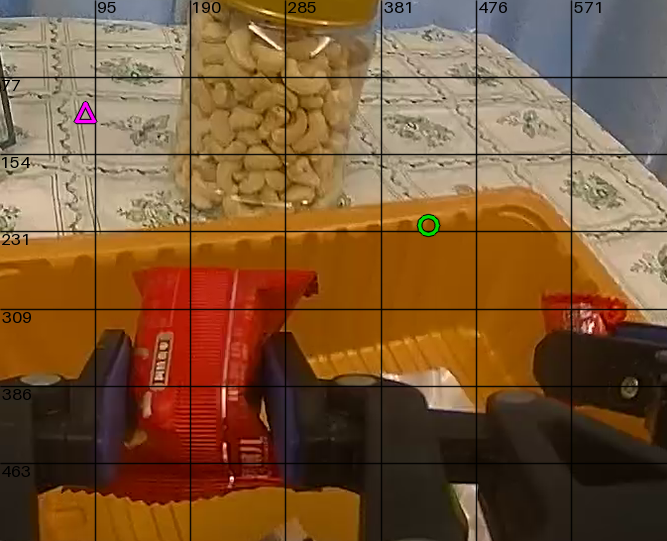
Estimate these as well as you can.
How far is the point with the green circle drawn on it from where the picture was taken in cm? 32.2 cm
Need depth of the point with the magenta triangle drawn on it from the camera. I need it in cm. 44.9 cm
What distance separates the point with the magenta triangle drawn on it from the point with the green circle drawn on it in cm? 25.1 cm
